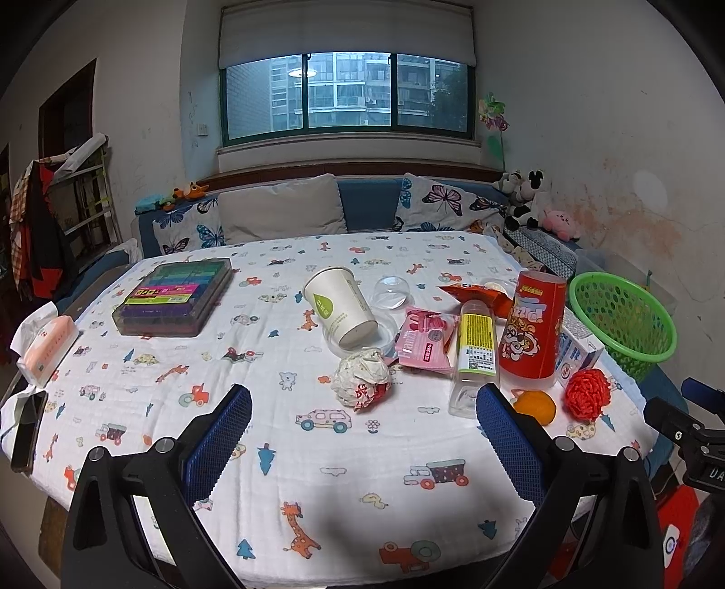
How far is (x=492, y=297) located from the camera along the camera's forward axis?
325 mm

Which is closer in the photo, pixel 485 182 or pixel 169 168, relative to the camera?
pixel 169 168

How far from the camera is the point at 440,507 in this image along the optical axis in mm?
178

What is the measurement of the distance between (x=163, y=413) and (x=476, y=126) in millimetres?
2553

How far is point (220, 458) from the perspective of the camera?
0.253 feet

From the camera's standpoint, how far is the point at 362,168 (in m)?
1.517

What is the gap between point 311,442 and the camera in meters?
0.236

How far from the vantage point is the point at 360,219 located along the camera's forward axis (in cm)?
136.8

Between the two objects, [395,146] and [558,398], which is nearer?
[558,398]

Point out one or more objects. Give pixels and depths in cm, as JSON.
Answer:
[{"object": "crumpled white-and-red paper wad", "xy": [363, 378], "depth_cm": 24.4}, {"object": "cartoon-print white tablecloth", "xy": [280, 458], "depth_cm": 22.0}, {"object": "tipped white paper cup", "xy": [339, 305], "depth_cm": 31.7}]

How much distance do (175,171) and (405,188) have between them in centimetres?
133.6

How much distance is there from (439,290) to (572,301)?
9.99 inches

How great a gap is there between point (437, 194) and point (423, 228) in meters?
0.195

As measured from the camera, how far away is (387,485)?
20.0 cm

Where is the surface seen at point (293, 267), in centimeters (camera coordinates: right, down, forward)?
(-13.7, -8.3, 54.6)

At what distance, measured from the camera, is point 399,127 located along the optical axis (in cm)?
183.7

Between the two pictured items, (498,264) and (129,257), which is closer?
(498,264)

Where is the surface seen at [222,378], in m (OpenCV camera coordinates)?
(-0.166, 0.084, 0.297)
